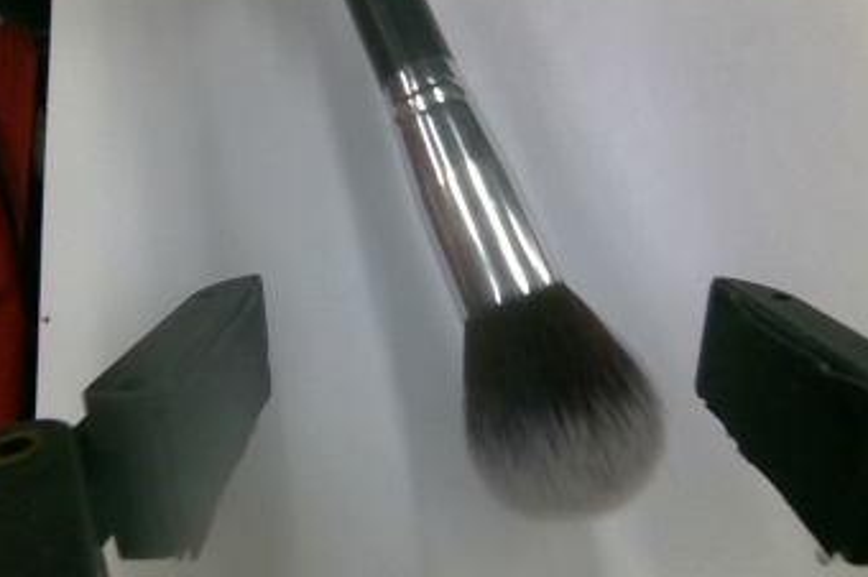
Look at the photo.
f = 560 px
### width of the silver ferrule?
1.7 cm

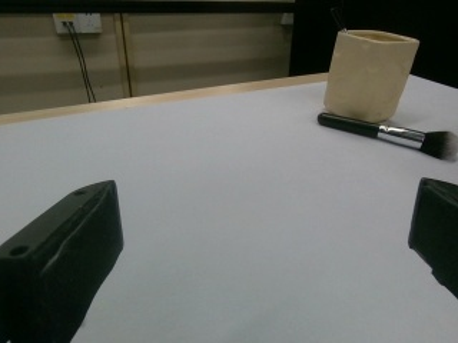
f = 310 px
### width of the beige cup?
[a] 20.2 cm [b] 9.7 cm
b

